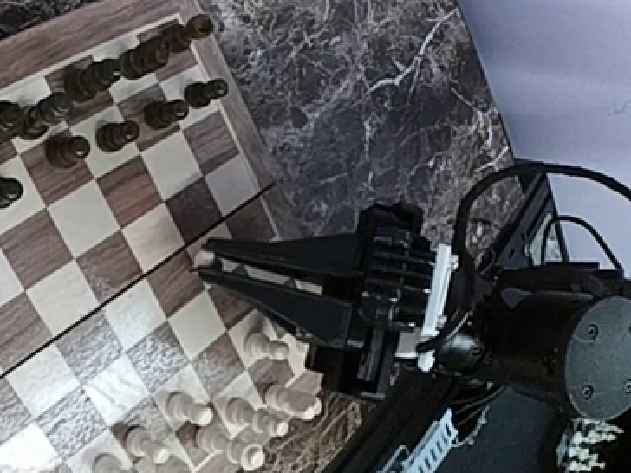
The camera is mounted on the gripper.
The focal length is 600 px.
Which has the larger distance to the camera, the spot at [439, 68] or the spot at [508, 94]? the spot at [508, 94]
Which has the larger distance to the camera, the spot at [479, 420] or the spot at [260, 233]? the spot at [479, 420]
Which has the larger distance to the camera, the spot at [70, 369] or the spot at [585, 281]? the spot at [585, 281]
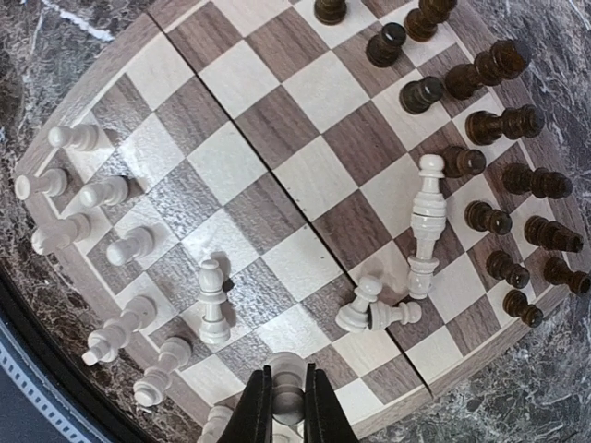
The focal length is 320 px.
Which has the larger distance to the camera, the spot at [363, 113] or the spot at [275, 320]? the spot at [275, 320]
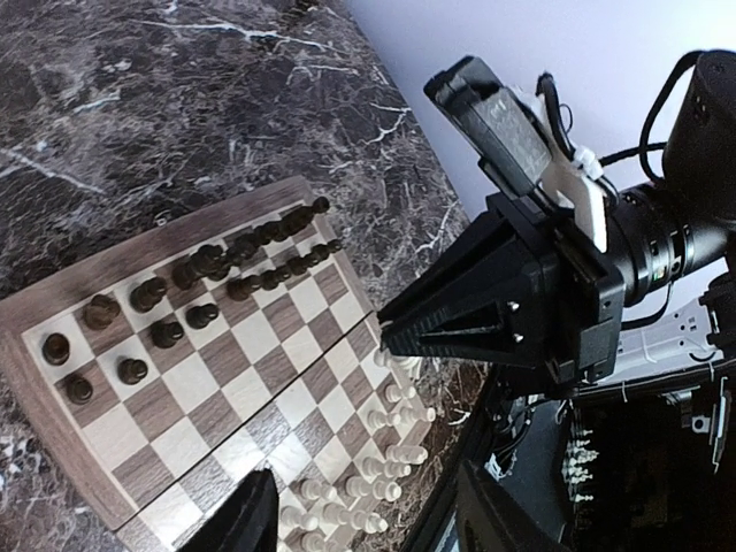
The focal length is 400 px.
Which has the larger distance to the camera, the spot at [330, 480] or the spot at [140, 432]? the spot at [330, 480]
